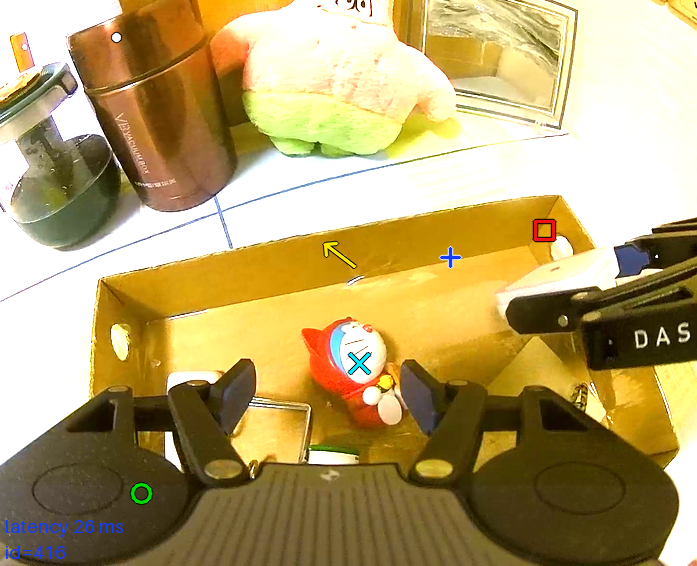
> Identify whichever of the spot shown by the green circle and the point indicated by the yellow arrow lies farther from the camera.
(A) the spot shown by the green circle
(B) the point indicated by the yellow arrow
B
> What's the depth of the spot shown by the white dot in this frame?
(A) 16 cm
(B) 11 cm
A
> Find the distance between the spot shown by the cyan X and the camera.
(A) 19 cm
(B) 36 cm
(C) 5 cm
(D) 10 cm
A
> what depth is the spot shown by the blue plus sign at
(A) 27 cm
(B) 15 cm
A
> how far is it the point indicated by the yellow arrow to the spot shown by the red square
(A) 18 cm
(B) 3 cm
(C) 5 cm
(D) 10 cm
A
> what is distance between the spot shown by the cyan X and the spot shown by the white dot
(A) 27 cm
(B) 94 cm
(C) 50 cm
A
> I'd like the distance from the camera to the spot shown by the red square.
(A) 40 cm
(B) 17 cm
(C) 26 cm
C
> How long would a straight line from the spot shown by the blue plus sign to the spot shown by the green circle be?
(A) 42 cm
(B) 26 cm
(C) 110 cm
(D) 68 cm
B
